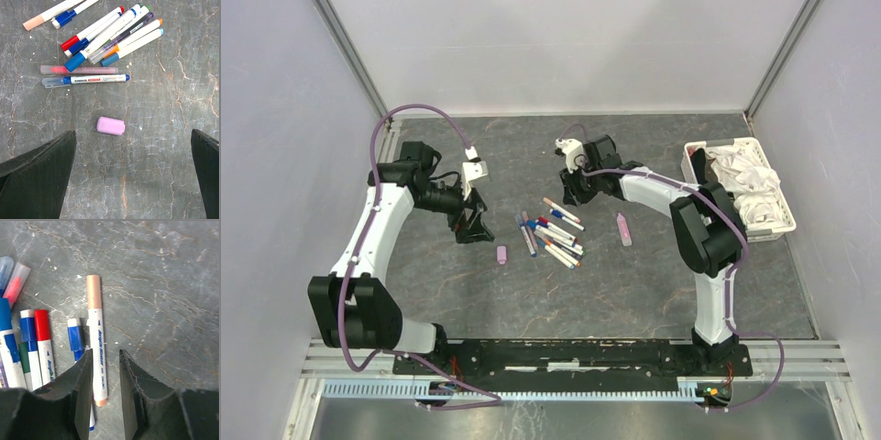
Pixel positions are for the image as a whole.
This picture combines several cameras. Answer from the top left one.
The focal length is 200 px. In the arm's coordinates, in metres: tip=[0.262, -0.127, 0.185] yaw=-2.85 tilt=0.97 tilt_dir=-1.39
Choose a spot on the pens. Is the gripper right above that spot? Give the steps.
Pens: pixel (112, 34)
Where the gripper would land: (117, 130)
Offset right in the picture ≈ -0.009 m
Offset up in the picture ≈ 0.151 m
Picture right, in the arm's axes = (cos(yaw), sin(yaw)) = (cos(-2.85), sin(-2.85)) = (-0.958, -0.287)
Picture up, in the arm's axes = (-sin(yaw), cos(yaw)) = (0.287, -0.958)
Move = offset right × picture right + offset up × picture up = -0.009 × (-0.958, -0.287) + 0.151 × (0.287, -0.958) = (0.052, -0.142) m
Goal = tip + move = (0.262, -0.127) + (0.052, -0.142) = (0.314, -0.269) m
Length of the move = √(0.052² + (-0.142)²) = 0.151 m
Lined up (within 0.02 m)? 0.151 ≥ 0.02, so no
